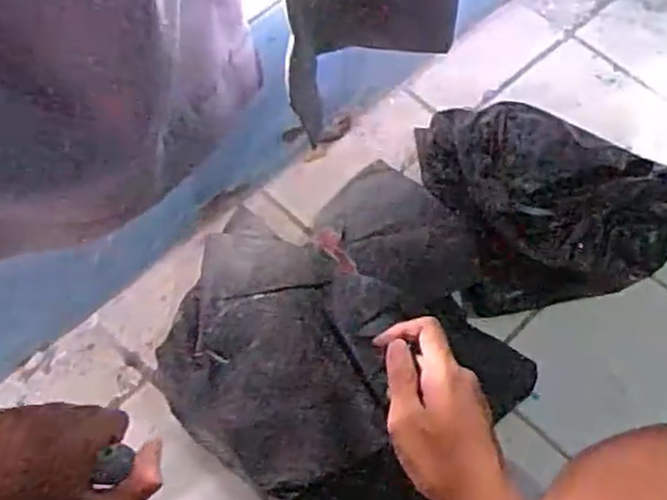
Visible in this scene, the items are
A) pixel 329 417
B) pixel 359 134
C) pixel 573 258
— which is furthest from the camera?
pixel 359 134

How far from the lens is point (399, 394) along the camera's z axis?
1.512 ft

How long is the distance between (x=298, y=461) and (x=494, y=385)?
0.185m

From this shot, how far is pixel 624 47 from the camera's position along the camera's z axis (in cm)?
85.6

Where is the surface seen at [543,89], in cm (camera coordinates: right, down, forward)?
(23.5, -17.5, 81.3)

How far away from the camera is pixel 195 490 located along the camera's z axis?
0.604 metres

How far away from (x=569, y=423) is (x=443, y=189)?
26.0 cm

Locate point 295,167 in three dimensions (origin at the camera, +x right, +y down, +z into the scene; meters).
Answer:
(-0.035, -0.083, 0.791)

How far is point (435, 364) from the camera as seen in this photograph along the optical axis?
45.5 cm

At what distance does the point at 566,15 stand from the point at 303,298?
499 mm

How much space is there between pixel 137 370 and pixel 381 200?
280 mm

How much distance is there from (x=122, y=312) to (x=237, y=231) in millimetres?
129

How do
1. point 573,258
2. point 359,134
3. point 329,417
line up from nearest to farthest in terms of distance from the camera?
point 329,417 < point 573,258 < point 359,134

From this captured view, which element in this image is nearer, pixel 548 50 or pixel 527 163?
pixel 527 163

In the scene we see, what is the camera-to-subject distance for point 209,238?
2.307 feet

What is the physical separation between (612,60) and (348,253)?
0.416 m

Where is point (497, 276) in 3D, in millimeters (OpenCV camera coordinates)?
(157, 26, 687)

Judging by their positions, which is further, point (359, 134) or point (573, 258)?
point (359, 134)

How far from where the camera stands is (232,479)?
59.7 cm

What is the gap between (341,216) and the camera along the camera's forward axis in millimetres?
711

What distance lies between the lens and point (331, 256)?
67.6cm

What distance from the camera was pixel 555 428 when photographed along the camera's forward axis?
0.619 metres

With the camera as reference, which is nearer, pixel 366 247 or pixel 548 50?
pixel 366 247
